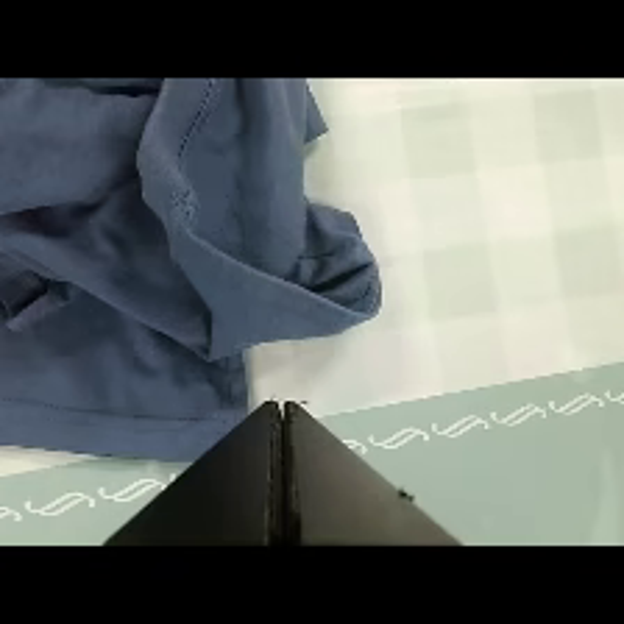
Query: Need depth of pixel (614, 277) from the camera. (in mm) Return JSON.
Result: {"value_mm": 371}
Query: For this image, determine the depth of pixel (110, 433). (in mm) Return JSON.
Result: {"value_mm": 320}
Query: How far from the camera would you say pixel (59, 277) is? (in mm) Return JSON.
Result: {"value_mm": 316}
